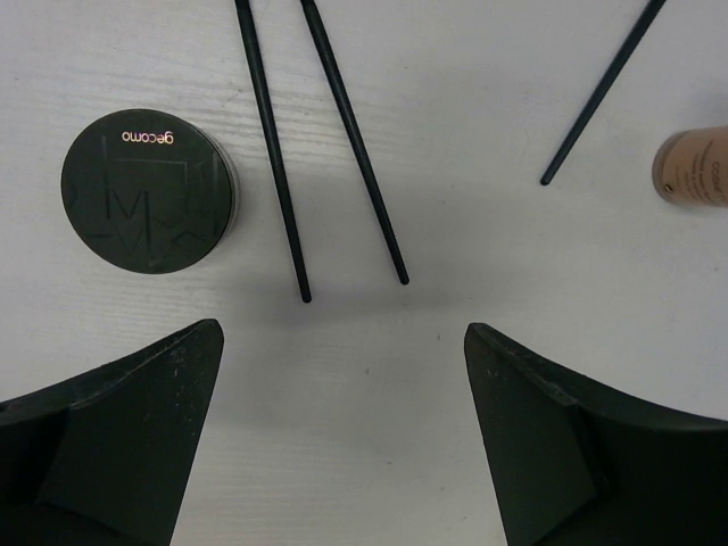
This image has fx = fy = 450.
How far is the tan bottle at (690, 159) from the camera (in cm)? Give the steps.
Physical size ~ 3.3 cm
Opposite edges: (690, 131), (690, 203)
Apparent size = 203 - 131 = 72 px
Distance from the camera = focal length * physical size / apparent size = 450 * 3.3 / 72 = 20.6 cm
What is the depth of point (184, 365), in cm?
12.0
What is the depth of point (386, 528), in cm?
24.4
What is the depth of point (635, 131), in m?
0.212
